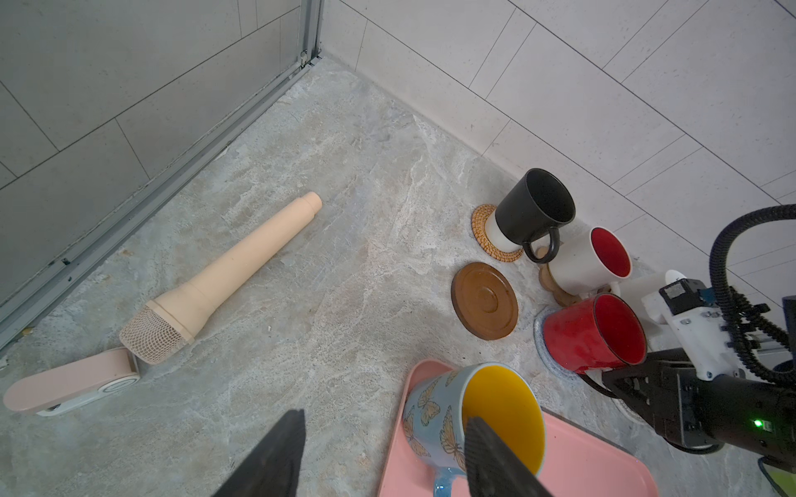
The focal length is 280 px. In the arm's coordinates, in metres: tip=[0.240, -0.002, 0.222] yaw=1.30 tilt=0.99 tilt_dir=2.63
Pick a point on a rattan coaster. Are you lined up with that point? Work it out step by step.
Rattan coaster: pixel (479, 223)
Where the gripper would land, going straight down: (305, 424)
Error right in the image: about 0.256 m
Error up in the image: about 0.279 m
Image right, in the arm's axes = (cos(yaw), sin(yaw)) = (cos(1.30), sin(1.30)) = (0.267, 0.964)
Image up, in the arm's axes = (-sin(yaw), cos(yaw)) = (-0.964, 0.267)
Move = error right * image right + error up * image up = 0.256 * (0.267, 0.964) + 0.279 * (-0.964, 0.267) = (-0.201, 0.321) m
New position = tip + move = (0.240, -0.002) + (-0.201, 0.321) = (0.039, 0.319) m
Distance to move = sqrt((-0.201)^2 + 0.321^2) = 0.379 m
Lined up (within 0.02 m)? 0.379 >= 0.02, so no
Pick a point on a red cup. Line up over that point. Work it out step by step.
Red cup: pixel (581, 340)
Where the gripper would land, going straight down: (305, 424)
Error right in the image: about 0.334 m
Error up in the image: about 0.084 m
Image right, in the arm's axes = (cos(yaw), sin(yaw)) = (cos(1.30), sin(1.30)) = (0.267, 0.964)
Image up, in the arm's axes = (-sin(yaw), cos(yaw)) = (-0.964, 0.267)
Move = error right * image right + error up * image up = 0.334 * (0.267, 0.964) + 0.084 * (-0.964, 0.267) = (0.008, 0.344) m
New position = tip + move = (0.240, -0.002) + (0.008, 0.344) = (0.248, 0.342) m
Distance to move = sqrt(0.008^2 + 0.344^2) = 0.344 m
Lined up to begin with (within 0.02 m)? 0.344 >= 0.02, so no
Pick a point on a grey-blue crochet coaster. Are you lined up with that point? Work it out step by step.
Grey-blue crochet coaster: pixel (538, 338)
Where the gripper would land, going straight down: (305, 424)
Error right in the image: about 0.329 m
Error up in the image: about 0.101 m
Image right, in the arm's axes = (cos(yaw), sin(yaw)) = (cos(1.30), sin(1.30)) = (0.267, 0.964)
Image up, in the arm's axes = (-sin(yaw), cos(yaw)) = (-0.964, 0.267)
Move = error right * image right + error up * image up = 0.329 * (0.267, 0.964) + 0.101 * (-0.964, 0.267) = (-0.010, 0.344) m
New position = tip + move = (0.240, -0.002) + (-0.010, 0.344) = (0.230, 0.342) m
Distance to move = sqrt((-0.010)^2 + 0.344^2) = 0.344 m
Lined up (within 0.02 m)? 0.344 >= 0.02, so no
